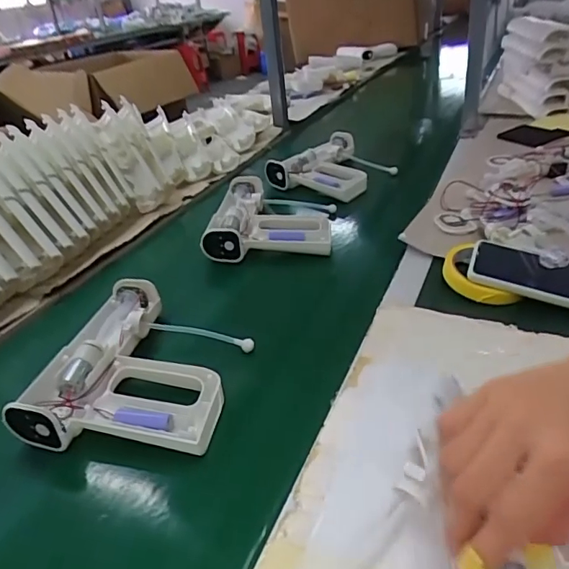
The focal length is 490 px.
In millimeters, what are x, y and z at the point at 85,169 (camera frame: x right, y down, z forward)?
(-343, -198, 844)

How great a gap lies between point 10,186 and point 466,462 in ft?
2.345

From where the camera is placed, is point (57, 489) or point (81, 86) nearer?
point (57, 489)

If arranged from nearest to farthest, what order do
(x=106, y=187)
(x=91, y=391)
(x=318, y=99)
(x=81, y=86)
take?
(x=91, y=391)
(x=106, y=187)
(x=318, y=99)
(x=81, y=86)

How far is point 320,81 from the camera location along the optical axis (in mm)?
1829

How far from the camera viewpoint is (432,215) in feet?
2.288

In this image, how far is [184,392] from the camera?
48.0 centimetres

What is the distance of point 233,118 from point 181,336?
0.879 meters

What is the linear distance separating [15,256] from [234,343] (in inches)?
13.83

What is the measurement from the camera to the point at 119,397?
0.448 meters

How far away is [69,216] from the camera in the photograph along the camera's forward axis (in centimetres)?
74.8

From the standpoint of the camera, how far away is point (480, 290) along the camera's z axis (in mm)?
523

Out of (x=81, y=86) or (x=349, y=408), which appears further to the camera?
(x=81, y=86)

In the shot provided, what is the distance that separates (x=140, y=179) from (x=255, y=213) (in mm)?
277

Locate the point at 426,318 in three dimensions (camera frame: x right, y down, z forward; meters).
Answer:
(0.149, 0.036, 0.517)

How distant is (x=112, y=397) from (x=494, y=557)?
33.9 centimetres

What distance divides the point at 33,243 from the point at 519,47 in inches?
44.01

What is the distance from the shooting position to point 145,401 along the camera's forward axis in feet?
1.453

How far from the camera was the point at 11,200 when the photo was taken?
699 millimetres

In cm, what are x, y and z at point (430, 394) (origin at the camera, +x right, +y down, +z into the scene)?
(13.0, 9.8, 43.6)

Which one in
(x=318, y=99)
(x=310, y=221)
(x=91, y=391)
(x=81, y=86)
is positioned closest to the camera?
(x=91, y=391)

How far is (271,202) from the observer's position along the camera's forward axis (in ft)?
2.670

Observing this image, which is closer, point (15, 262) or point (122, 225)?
point (15, 262)
